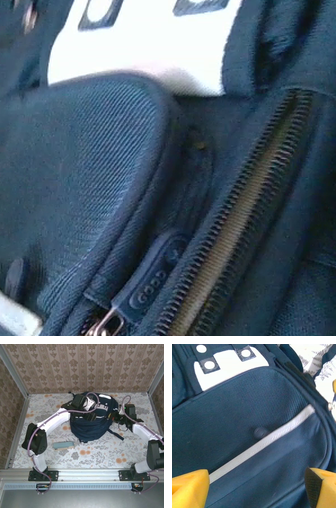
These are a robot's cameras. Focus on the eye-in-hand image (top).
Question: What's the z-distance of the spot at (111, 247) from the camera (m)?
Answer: 0.128 m

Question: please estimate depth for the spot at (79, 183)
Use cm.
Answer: 15.3 cm

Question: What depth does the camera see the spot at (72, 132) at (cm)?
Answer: 16.6 cm

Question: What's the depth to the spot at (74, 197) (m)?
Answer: 0.153 m

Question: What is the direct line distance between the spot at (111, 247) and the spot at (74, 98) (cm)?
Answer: 7.0 cm

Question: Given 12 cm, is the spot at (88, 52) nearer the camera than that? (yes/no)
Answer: no

